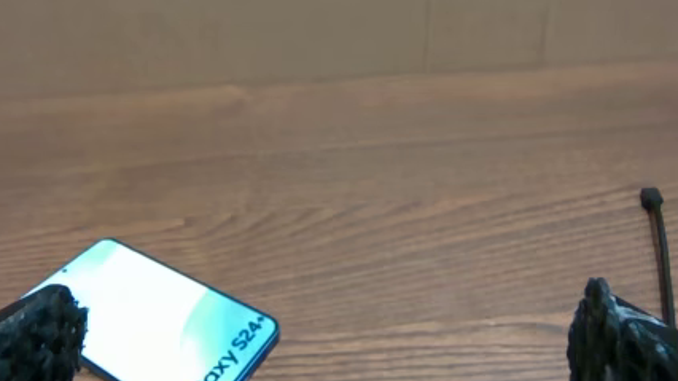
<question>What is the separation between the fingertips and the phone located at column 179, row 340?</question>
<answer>0.229m.</answer>
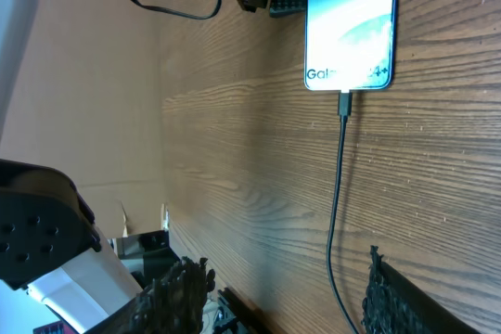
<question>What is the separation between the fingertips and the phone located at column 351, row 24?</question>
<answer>0.241m.</answer>
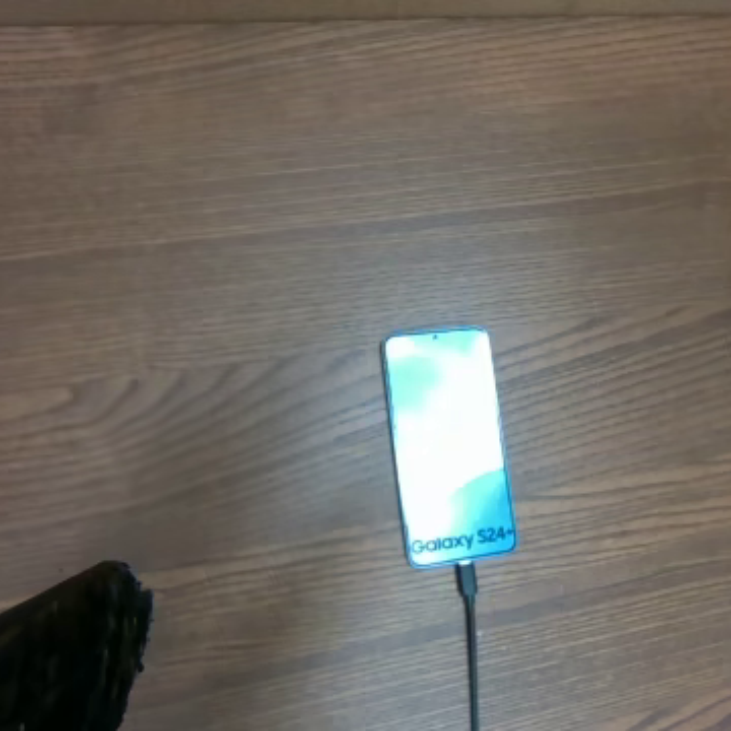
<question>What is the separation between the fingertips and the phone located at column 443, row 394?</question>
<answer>0.364m.</answer>
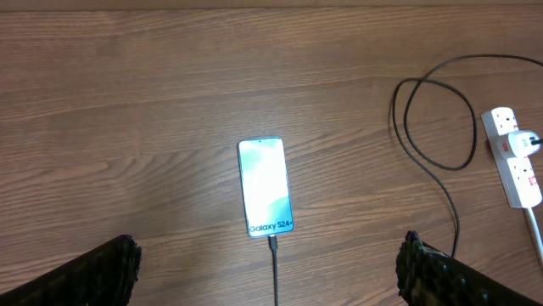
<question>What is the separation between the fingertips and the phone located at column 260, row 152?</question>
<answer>0.369m.</answer>
